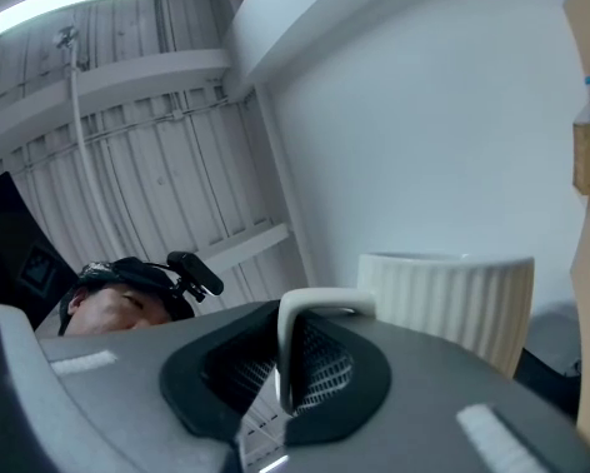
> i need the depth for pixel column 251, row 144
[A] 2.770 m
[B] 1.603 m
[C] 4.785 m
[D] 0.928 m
[B] 1.603 m
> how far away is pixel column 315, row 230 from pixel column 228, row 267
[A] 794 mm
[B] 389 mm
[A] 794 mm
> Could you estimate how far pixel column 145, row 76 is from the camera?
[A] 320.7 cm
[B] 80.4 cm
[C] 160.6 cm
[B] 80.4 cm
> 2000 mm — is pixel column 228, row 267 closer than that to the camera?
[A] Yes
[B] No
[A] Yes
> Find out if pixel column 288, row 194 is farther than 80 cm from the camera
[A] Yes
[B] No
[A] Yes
